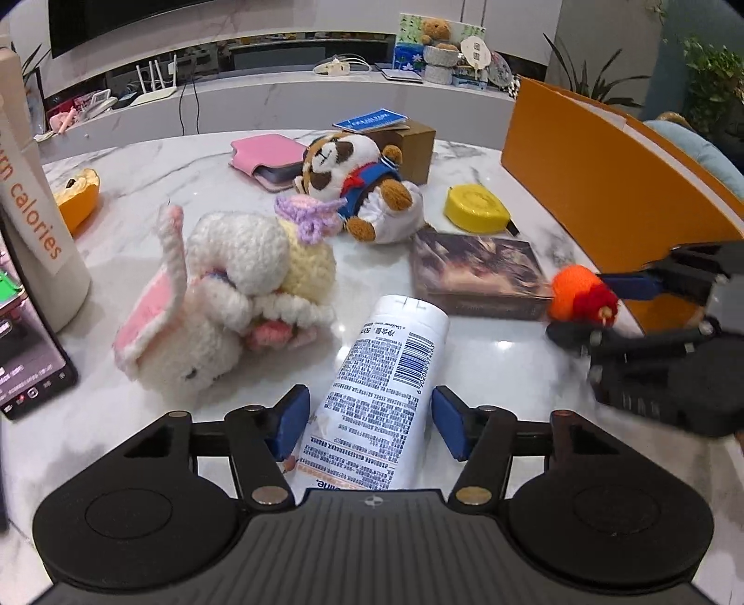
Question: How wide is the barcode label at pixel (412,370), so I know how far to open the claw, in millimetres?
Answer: 13 millimetres

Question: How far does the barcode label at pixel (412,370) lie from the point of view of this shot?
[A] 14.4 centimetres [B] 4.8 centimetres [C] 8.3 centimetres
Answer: [A]

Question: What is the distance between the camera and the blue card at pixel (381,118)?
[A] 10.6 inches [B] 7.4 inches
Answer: [A]

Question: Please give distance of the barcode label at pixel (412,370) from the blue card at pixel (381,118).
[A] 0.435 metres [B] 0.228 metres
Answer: [B]

